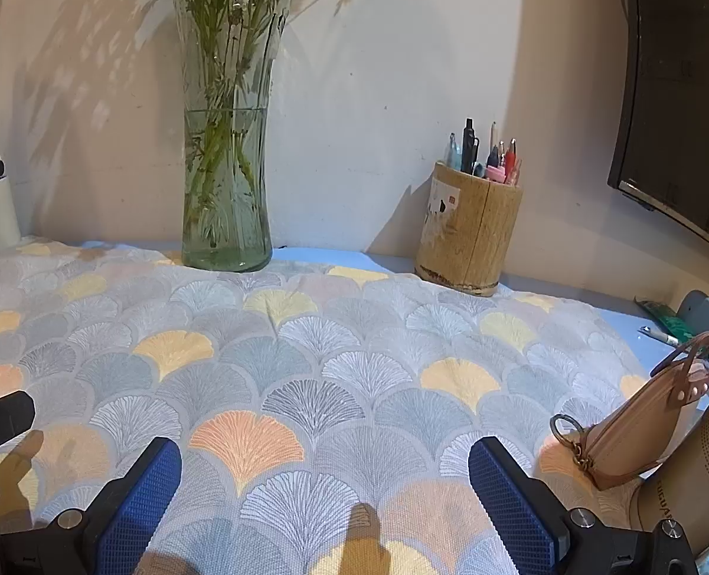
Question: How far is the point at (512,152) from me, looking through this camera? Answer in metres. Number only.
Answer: 0.34

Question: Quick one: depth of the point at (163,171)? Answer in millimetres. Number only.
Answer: 364

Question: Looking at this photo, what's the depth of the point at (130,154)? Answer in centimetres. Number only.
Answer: 35

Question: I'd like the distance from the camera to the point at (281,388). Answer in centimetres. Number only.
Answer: 21

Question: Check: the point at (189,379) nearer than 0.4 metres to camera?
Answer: yes

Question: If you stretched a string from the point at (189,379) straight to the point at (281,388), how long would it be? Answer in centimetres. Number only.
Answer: 6

